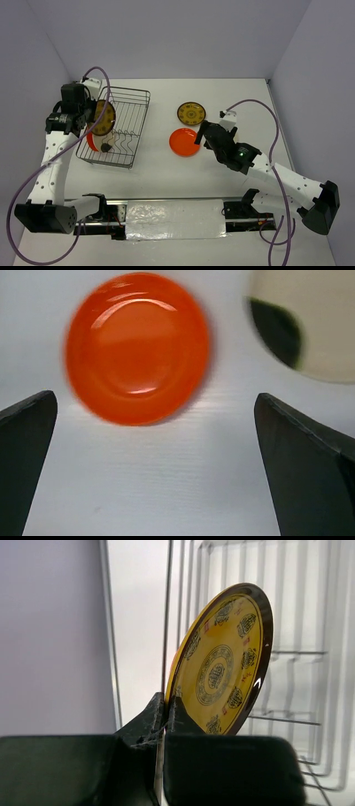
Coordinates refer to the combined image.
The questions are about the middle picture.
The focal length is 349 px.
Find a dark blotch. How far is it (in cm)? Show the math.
Pixel: (278, 333)
Edges: (265, 303), (296, 365)
Size in the image = sqrt((296 - 265)^2 + (365 - 303)^2) = 69 px
Real size ≈ 6.3 cm
Depth = focal length * real size / size in the image = 349 * 6.3 / 69 = 31.9 cm
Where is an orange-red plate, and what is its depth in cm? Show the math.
Pixel: (136, 347)
Edges: (138, 273), (138, 425)
Size in the image = 425 - 273 = 152 px
Real size ≈ 15.0 cm
Depth = focal length * real size / size in the image = 349 * 15.0 / 152 = 34.4 cm
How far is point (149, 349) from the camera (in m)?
0.344
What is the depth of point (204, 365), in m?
0.317
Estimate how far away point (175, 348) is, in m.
0.336
